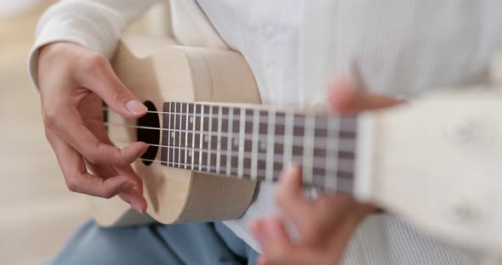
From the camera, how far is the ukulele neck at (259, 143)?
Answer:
The camera is 503 millimetres from the ukulele neck at (259, 143).
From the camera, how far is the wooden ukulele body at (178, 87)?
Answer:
The camera is 627 millimetres from the wooden ukulele body at (178, 87).
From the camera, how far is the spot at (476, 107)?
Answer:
The camera is 411 millimetres from the spot at (476, 107).
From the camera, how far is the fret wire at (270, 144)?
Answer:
The camera is 495 millimetres from the fret wire at (270, 144).
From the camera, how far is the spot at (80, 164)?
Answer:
The camera is 676 millimetres from the spot at (80, 164).
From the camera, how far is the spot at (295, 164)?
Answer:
The camera is 475 millimetres from the spot at (295, 164).
